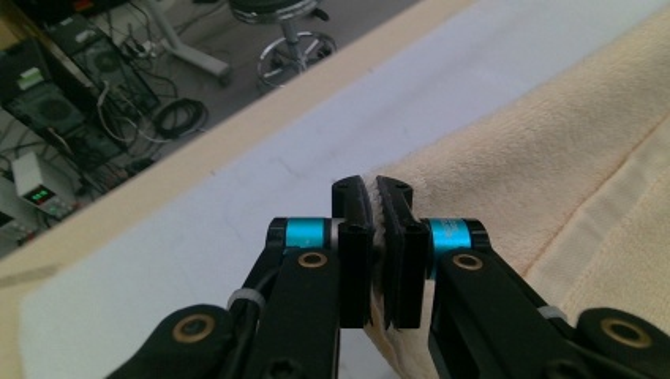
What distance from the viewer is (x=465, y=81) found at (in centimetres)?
33.9

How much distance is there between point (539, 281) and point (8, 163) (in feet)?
5.533

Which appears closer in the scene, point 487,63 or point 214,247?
point 214,247

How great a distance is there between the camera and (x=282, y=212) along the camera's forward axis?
0.292 m

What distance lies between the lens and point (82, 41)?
4.043ft

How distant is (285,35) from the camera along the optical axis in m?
1.235

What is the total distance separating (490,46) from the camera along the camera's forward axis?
0.362 meters

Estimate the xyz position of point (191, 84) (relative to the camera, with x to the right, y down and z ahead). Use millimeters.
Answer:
(-632, -465, 1507)

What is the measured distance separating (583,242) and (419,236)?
174 mm

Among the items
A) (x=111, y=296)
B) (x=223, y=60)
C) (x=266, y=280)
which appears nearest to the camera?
(x=266, y=280)

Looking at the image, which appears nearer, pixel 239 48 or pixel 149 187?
pixel 149 187

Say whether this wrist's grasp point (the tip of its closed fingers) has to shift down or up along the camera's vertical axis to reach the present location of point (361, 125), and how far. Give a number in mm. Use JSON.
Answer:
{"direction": "up", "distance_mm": 69}

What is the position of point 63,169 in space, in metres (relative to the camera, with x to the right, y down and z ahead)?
(-1.021, -0.075, 1.280)

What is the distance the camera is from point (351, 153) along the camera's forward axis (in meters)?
0.313

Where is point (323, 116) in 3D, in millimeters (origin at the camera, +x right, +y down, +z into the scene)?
(-12, -75, 348)

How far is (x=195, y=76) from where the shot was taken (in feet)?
5.050

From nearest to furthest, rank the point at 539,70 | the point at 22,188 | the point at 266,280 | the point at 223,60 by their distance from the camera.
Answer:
1. the point at 266,280
2. the point at 539,70
3. the point at 22,188
4. the point at 223,60

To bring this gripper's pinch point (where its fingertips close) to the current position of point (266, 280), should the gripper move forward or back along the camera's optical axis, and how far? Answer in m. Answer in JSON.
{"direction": "back", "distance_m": 0.039}

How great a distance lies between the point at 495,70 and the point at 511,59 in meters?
0.023

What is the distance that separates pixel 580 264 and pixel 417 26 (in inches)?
12.89

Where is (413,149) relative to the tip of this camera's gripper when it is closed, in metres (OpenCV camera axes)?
(0.059, -0.043, 0.190)

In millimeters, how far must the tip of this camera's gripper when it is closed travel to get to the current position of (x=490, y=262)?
50

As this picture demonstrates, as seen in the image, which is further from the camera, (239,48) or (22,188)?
(239,48)

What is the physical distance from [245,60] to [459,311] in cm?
164.2

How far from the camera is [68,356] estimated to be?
25.5 cm

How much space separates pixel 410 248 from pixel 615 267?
18.9 centimetres

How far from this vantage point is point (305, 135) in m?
0.338
